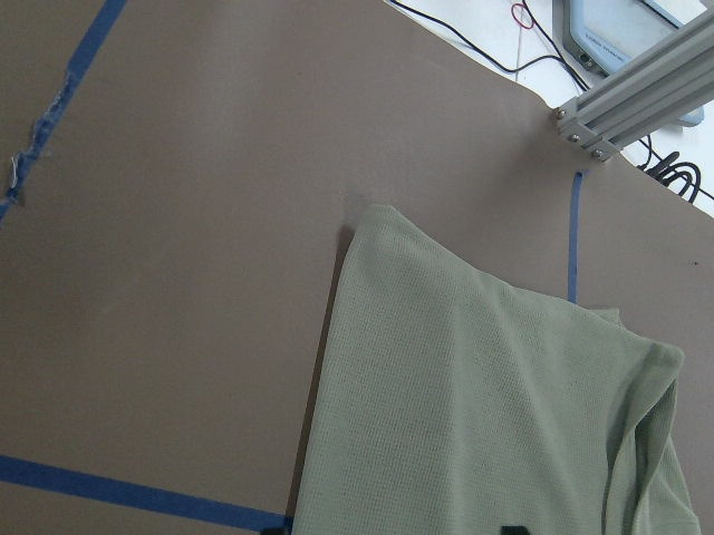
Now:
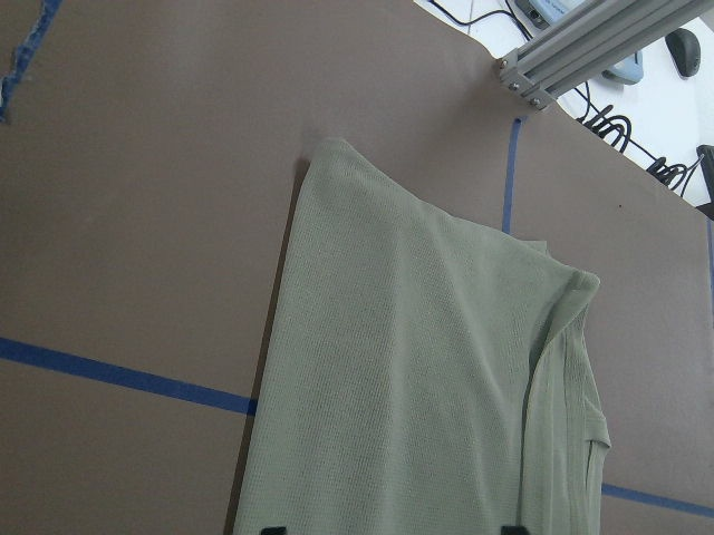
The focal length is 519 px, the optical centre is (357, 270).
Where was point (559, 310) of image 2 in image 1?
[637, 389]
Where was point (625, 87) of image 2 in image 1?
[684, 130]
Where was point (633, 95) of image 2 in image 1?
[693, 138]
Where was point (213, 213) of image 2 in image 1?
[246, 296]
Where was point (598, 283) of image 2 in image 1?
[682, 357]
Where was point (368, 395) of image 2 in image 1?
[423, 505]
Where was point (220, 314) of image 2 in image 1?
[252, 415]
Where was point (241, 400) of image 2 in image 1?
[274, 519]
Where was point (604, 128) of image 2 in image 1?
[667, 176]
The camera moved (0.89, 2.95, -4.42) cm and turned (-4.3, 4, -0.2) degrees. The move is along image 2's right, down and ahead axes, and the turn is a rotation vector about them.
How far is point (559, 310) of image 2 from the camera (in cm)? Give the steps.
Same point in image 1: (637, 389)
Lens distortion: small
Corrected for the turn = (637, 389) rotated by (4.3, -4, 0.2) degrees = (588, 346)
Shift in y = 346 - 310 = 36 px
Pixels from centre = 346 - 270 = 76 px
Depth = (focal length * move down - pixels from centre * move ahead) / shift = (519 * 2.95 - 76 * (-4.42)) / 36 = (1531.05 - (-335.92)) / 36 = 1866.97 / 36 = 51.9 cm
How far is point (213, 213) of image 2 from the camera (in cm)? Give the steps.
Same point in image 1: (246, 296)
Lens distortion: small
Corrected for the turn = (246, 296) rotated by (4.3, -4, 0.2) degrees = (208, 257)
Shift in y = 257 - 213 = 44 px
Pixels from centre = 257 - 270 = -13 px
Depth = (focal length * move down - pixels from centre * move ahead) / shift = (519 * 2.95 - (-13) * (-4.42)) / 44 = (1531.05 - 57.46) / 44 = 1473.59 / 44 = 33.5 cm
